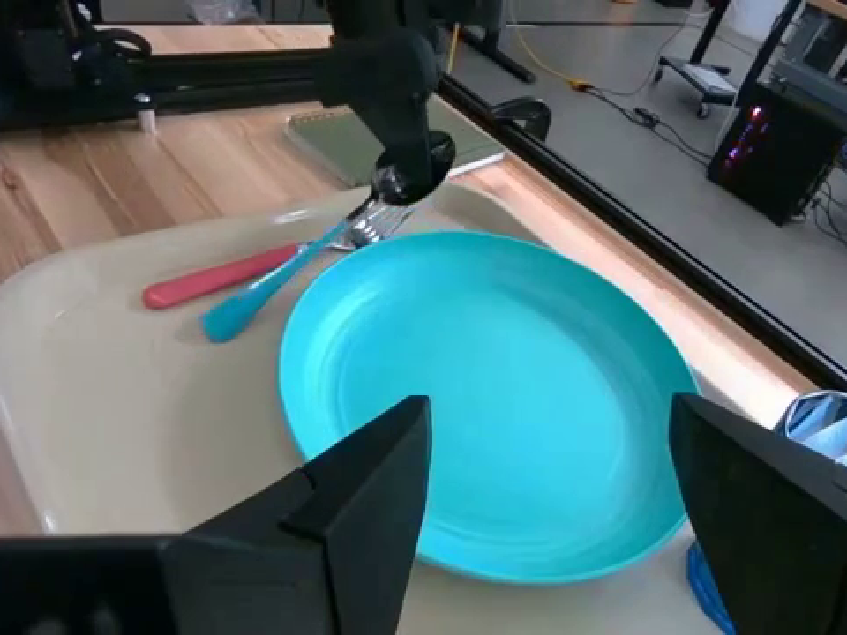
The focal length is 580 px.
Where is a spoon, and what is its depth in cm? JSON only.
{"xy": [228, 318], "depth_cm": 33.9}
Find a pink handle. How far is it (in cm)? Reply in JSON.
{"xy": [172, 291], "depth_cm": 34.4}
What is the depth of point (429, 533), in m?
0.279
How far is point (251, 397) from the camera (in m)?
0.314
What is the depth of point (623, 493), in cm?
33.0
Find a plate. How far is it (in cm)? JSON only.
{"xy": [454, 316], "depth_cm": 38.9}
